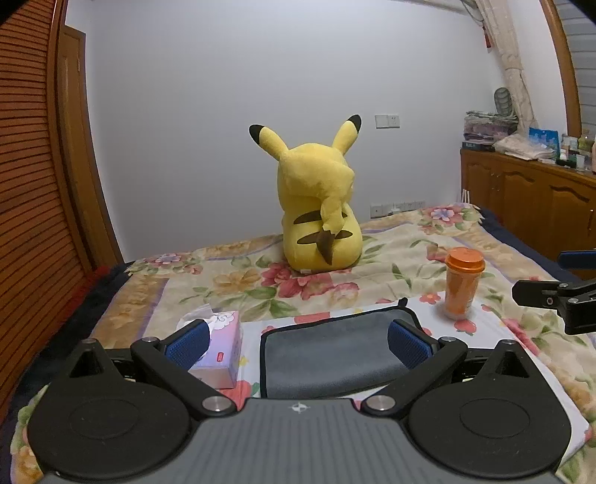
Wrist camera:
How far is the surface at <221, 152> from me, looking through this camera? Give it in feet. 5.2
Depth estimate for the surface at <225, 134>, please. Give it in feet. 5.0
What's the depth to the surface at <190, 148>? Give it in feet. 5.0
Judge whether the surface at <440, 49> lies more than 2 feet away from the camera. yes
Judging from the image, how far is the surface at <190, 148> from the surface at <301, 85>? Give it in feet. 2.6
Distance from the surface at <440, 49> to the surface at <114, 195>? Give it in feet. 8.3
